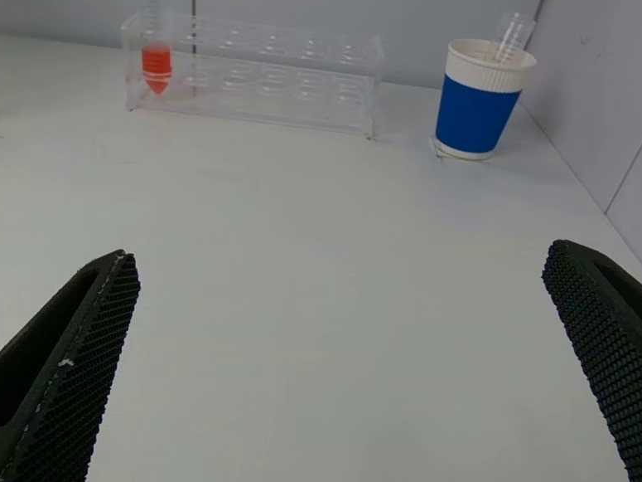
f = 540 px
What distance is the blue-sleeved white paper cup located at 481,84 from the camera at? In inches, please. 17.9 in.
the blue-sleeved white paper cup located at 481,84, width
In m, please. 0.063 m.
